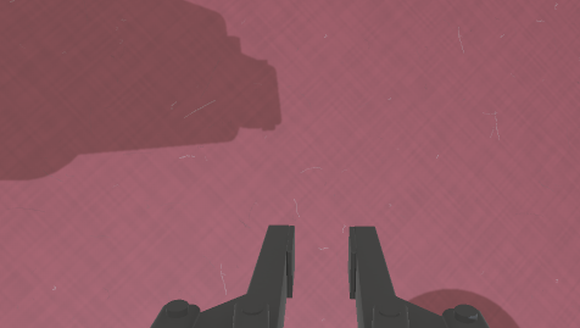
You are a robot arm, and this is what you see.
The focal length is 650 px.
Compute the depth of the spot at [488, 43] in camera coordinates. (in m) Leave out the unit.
0.308
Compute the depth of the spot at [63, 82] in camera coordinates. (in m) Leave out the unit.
0.270
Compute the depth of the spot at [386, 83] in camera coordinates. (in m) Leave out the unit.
0.296
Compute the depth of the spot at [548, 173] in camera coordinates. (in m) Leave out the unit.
0.306
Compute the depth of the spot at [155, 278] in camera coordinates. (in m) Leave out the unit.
0.268
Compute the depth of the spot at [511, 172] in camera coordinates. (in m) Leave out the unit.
0.303
